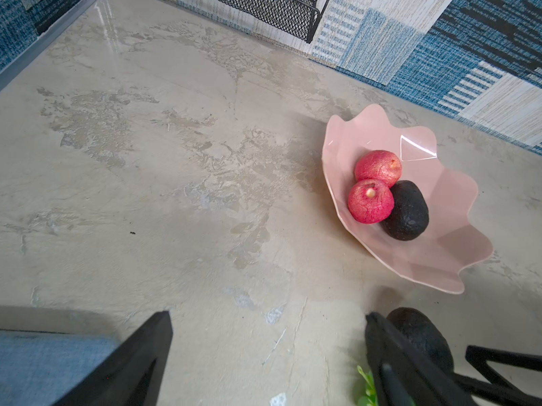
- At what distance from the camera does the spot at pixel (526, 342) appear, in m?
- Somewhere near 0.335 m.
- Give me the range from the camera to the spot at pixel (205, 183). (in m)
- Close to 0.285 m.
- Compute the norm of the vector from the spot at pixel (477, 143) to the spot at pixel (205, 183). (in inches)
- Estimated: 24.5 in.
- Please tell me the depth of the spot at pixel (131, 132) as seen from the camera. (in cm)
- Close to 28.4 cm.
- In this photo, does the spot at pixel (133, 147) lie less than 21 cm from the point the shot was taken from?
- No.
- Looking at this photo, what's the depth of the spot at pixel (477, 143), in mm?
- It's roughly 534 mm from the lens.
